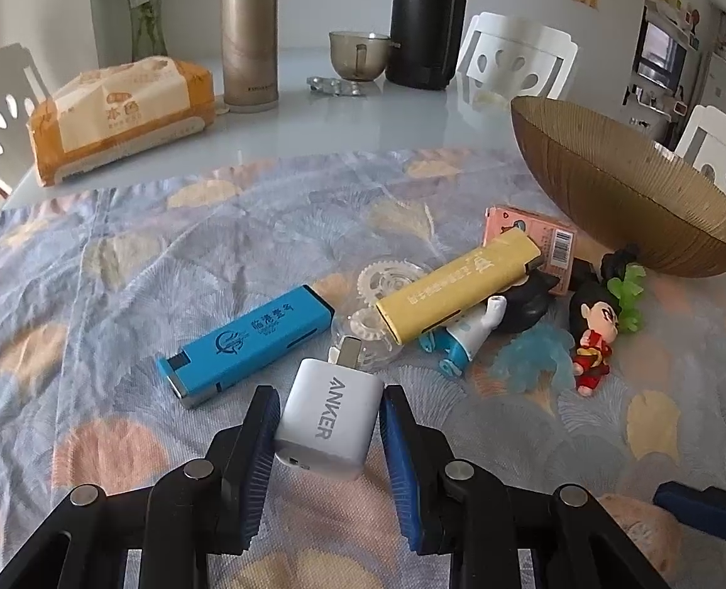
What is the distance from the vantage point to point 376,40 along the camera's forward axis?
1.693ft

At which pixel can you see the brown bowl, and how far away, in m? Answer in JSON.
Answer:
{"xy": [627, 191], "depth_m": 0.189}

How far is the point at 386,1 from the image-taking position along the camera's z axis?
0.810 m

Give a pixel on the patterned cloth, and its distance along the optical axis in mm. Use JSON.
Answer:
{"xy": [48, 318], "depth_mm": 160}

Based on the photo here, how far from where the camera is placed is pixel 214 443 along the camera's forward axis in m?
0.088

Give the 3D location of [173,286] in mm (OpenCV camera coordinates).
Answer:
(-101, -4, 189)

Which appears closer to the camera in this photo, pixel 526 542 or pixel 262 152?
pixel 526 542

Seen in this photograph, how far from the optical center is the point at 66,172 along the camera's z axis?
26.7 cm

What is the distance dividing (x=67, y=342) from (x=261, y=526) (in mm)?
134

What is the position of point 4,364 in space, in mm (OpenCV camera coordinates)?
(-186, 37, 134)

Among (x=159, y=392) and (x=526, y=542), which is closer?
(x=526, y=542)

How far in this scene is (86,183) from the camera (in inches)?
10.66

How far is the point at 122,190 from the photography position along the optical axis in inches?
10.12

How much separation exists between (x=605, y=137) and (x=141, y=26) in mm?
901

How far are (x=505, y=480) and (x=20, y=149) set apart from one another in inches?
28.68

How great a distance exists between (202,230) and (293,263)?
66 mm

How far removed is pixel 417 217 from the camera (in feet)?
0.863

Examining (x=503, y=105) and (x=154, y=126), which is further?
(x=503, y=105)

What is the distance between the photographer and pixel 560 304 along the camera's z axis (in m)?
0.214
